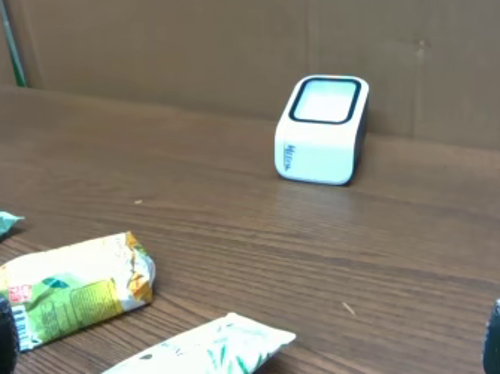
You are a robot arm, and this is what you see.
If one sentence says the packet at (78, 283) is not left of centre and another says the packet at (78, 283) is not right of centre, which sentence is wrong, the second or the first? the first
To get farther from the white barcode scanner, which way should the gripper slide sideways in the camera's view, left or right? left
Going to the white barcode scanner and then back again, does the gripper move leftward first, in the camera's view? no
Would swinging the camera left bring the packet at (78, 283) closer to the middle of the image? yes
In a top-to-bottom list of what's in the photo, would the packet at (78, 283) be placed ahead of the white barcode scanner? no
